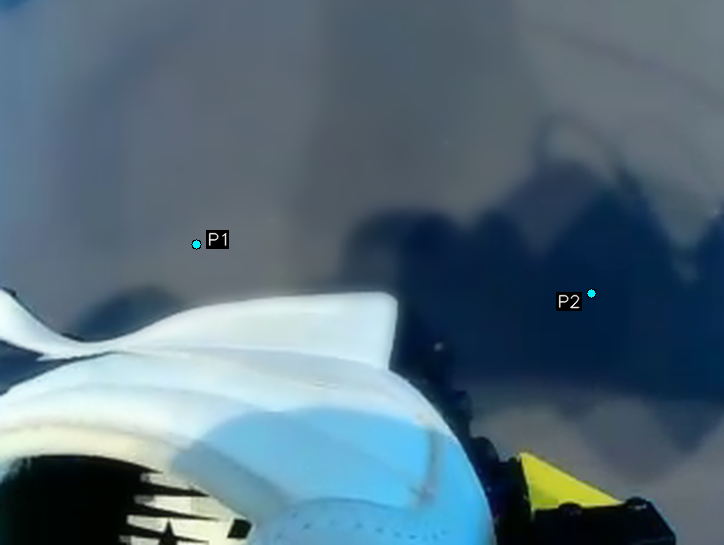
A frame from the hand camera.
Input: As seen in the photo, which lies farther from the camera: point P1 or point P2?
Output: point P1
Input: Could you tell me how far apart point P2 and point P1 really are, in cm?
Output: 22.6
